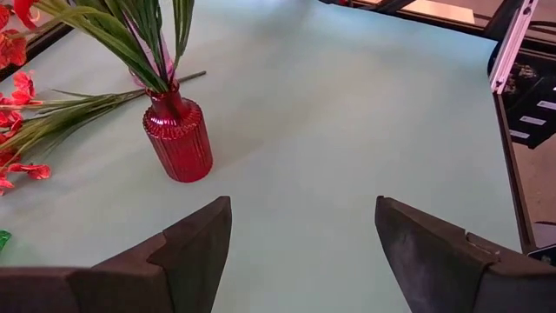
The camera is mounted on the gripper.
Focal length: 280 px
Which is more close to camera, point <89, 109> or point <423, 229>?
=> point <423, 229>
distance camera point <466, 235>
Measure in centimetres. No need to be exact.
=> 7
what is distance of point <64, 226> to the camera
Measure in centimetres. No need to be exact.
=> 30
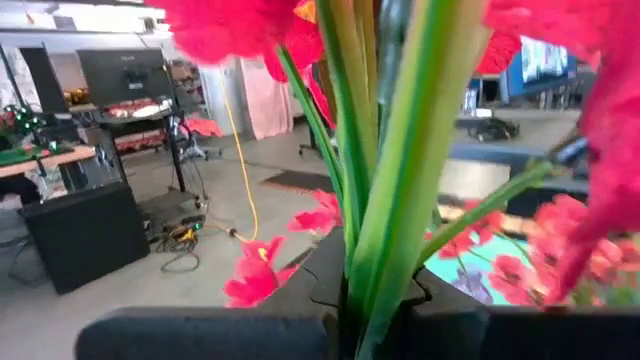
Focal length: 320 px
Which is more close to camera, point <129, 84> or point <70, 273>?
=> point <70, 273>
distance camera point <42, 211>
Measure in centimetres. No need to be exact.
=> 195
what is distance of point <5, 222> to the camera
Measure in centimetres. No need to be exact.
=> 213
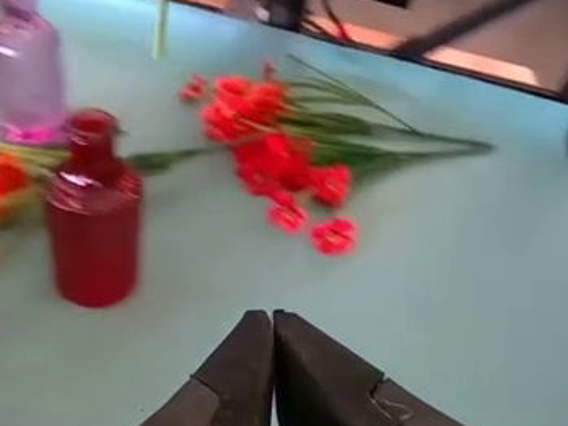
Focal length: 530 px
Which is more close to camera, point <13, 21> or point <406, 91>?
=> point <13, 21>
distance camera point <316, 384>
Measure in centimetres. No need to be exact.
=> 7
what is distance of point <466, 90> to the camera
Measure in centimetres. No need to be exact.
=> 65
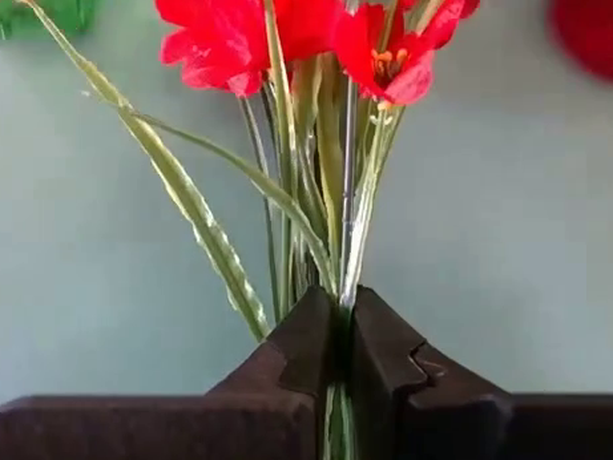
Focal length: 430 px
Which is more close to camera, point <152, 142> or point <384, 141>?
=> point <384, 141>
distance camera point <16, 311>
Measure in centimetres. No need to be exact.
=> 14
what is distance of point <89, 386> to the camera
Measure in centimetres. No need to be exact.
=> 14
